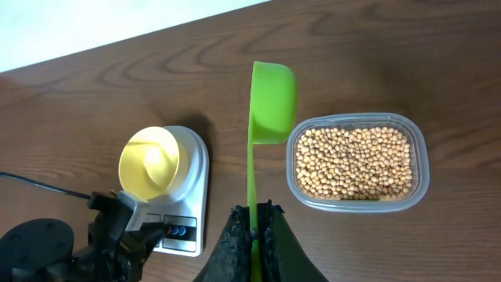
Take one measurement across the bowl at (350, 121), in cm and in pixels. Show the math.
True size ~ 12.1 cm
Opposite edges: (358, 113), (358, 212)
Size in pixels = 212 - 113 = 99 px
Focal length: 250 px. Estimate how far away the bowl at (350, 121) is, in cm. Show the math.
Distance = focal length * true size / size in pixels = 250 * 12.1 / 99 = 30.6 cm
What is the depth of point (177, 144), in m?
0.39
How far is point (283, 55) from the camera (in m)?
0.47
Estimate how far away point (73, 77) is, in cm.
68.4
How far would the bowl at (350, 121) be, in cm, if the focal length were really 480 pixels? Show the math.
Distance = focal length * true size / size in pixels = 480 * 12.1 / 99 = 58.7 cm
